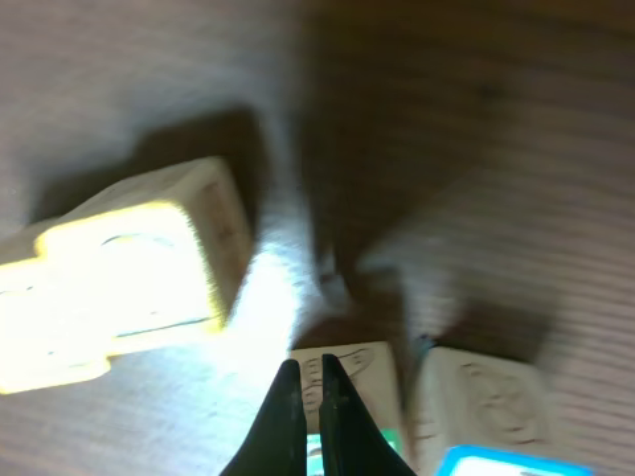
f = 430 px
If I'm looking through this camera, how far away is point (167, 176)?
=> about 9.2 centimetres
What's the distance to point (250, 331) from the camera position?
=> about 12.1 centimetres
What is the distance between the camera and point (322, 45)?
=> about 9.0 centimetres
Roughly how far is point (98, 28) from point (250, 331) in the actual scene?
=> about 8.3 centimetres
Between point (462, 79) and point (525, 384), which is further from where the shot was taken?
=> point (525, 384)
